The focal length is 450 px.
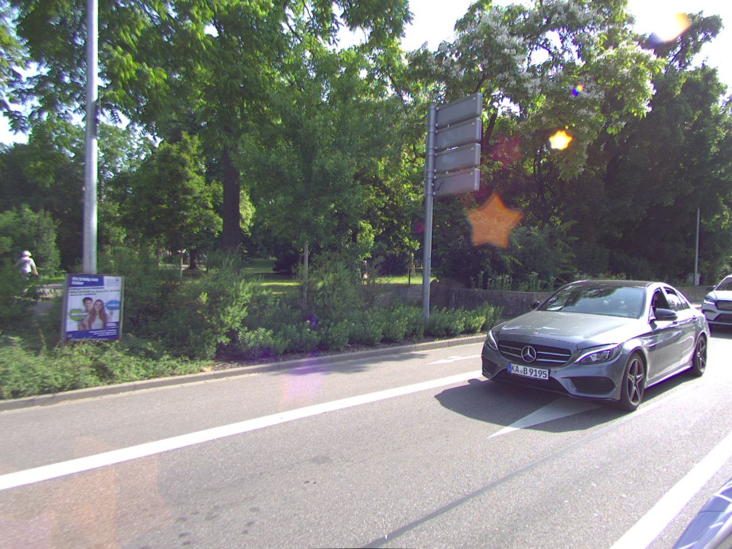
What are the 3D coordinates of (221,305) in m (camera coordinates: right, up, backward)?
(-2.21, -0.46, -6.93)

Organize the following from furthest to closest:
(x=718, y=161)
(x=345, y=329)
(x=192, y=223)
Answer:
1. (x=192, y=223)
2. (x=718, y=161)
3. (x=345, y=329)

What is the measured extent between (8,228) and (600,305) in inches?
1058

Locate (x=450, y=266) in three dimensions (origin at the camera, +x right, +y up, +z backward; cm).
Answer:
(292, 28, -1572)

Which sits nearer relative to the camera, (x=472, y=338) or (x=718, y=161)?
(x=472, y=338)

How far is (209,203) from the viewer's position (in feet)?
93.5

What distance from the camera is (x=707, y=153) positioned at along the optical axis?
18174 mm

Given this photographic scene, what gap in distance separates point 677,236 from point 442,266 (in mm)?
18381

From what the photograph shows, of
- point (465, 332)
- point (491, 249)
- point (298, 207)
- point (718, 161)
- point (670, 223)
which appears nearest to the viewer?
point (298, 207)

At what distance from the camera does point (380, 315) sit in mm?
9243

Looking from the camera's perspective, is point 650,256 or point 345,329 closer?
point 345,329

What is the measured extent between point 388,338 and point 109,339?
16.1 ft

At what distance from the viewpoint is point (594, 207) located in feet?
63.1

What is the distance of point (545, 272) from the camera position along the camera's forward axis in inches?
624

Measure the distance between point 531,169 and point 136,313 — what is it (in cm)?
2790

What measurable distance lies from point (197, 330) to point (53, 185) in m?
34.5

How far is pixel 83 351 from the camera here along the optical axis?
608 centimetres

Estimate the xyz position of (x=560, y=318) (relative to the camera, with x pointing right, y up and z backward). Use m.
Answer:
(2.43, -0.53, -5.71)

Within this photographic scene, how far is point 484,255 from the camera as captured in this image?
49.7 ft

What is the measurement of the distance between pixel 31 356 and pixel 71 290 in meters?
0.90

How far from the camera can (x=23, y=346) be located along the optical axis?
20.1ft

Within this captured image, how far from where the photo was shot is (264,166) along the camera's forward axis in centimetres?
969

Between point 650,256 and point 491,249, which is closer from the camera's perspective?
point 491,249
